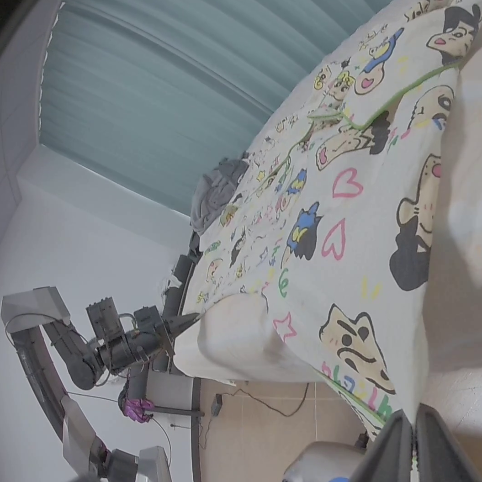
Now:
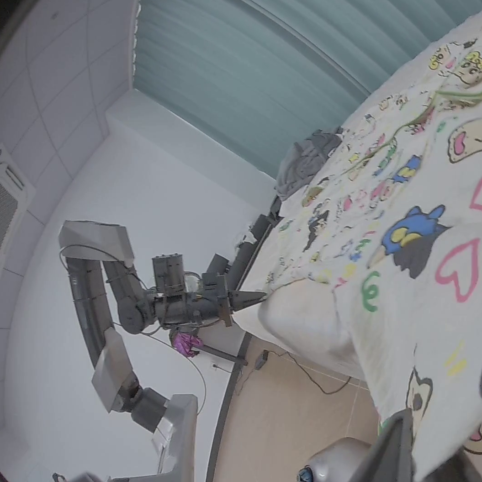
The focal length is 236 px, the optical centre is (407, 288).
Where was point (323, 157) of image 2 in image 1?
[233, 184]
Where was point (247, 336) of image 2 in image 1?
[196, 383]
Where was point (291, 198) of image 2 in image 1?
[208, 231]
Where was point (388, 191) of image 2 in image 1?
[285, 202]
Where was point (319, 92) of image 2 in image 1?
[223, 118]
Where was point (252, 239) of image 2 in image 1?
[177, 283]
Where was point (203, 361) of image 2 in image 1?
[160, 423]
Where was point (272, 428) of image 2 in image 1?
[247, 470]
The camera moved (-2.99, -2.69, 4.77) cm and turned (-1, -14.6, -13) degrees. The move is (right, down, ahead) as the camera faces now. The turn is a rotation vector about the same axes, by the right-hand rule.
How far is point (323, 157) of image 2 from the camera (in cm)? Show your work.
Match in image 1: (233, 184)
Lens distortion: too large to triangulate
Depth ≈ 81.2 cm
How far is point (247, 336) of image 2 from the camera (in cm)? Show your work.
Match in image 1: (196, 383)
Lens distortion: too large to triangulate
Depth ≈ 232.9 cm
